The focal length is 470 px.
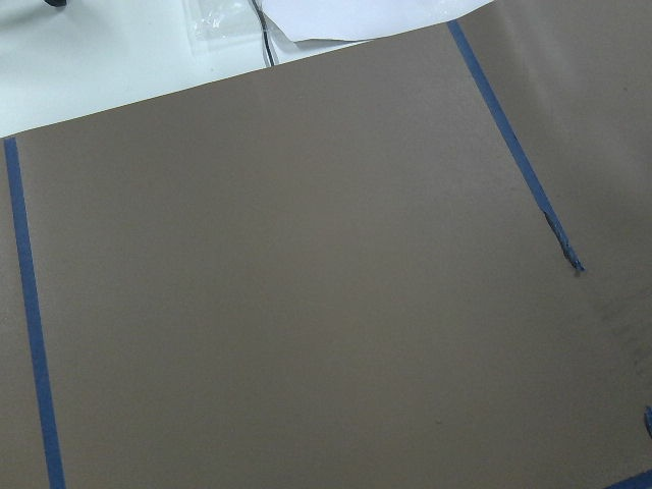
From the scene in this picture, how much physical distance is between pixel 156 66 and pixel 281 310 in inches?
13.94

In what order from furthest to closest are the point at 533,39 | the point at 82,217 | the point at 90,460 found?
the point at 533,39, the point at 82,217, the point at 90,460

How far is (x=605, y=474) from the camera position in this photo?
326 millimetres

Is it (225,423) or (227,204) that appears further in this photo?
(227,204)

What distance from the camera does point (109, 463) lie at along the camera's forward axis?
32.5cm

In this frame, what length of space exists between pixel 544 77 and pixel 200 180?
31.6 centimetres

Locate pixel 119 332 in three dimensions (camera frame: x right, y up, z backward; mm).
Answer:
(-153, -63, -352)

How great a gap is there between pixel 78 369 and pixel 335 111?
0.287 metres

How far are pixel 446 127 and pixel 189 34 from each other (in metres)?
0.338

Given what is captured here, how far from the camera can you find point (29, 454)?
1.067 feet

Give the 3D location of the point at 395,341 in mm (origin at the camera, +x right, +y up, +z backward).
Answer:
(51, -70, -352)

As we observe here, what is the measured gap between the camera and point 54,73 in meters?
0.540

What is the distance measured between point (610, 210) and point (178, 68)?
46.5 centimetres

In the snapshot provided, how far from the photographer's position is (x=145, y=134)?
1.318 feet

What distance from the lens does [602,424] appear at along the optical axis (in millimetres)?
336

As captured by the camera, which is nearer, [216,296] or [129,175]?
[216,296]

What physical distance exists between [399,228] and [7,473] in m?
0.329

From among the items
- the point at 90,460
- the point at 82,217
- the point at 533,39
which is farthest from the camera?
the point at 533,39

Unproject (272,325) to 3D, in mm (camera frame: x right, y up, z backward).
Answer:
(-40, -59, -355)

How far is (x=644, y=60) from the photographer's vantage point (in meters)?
0.431

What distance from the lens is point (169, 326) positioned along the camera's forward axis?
0.354 m

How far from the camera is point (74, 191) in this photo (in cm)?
38.5

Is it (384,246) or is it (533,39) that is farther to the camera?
(533,39)
